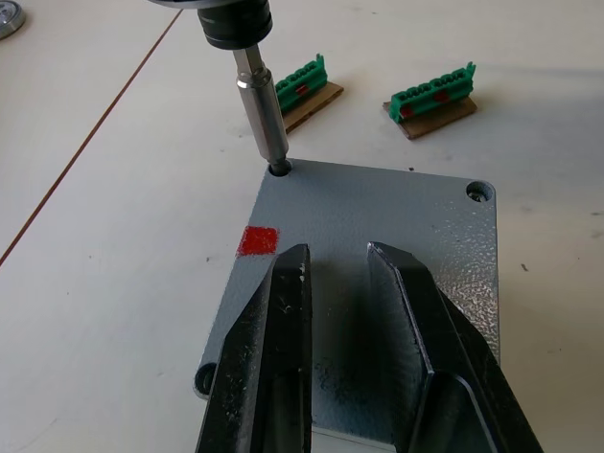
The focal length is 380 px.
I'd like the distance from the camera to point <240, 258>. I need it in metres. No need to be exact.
0.11 m.
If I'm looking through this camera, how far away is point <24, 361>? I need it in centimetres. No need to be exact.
15 cm.
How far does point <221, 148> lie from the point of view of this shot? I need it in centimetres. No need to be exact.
21 cm.
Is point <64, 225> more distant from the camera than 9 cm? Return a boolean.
True
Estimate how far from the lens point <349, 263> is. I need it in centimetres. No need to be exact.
10 cm.
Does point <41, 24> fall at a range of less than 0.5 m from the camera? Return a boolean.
True
